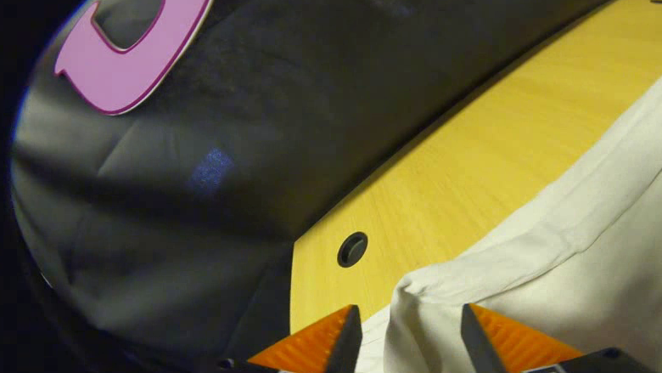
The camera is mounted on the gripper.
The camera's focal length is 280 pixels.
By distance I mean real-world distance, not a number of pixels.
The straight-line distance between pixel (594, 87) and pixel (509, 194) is 192 millimeters.
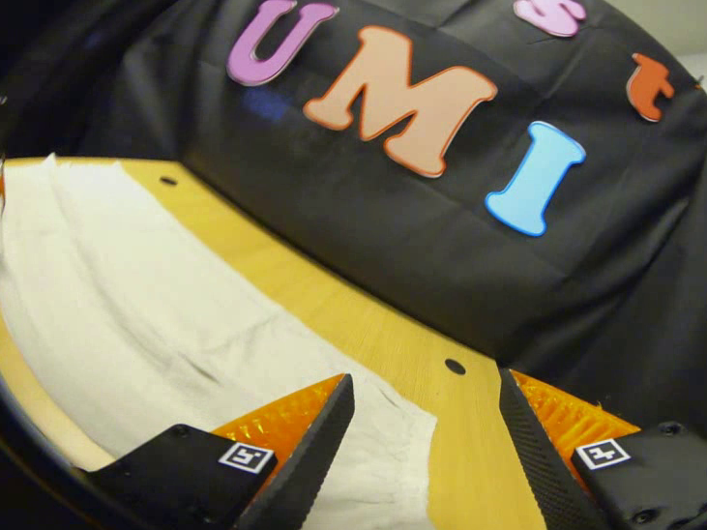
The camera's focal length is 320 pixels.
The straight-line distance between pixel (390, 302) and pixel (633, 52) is 1158 millimeters.
